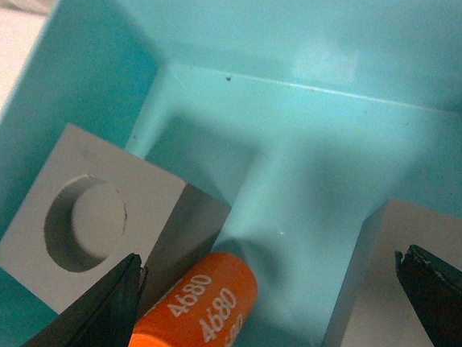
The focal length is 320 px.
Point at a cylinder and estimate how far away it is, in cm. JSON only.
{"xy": [186, 335], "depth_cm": 14.6}
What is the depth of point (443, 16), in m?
0.15
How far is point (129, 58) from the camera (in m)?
0.25
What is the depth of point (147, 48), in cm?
26.3
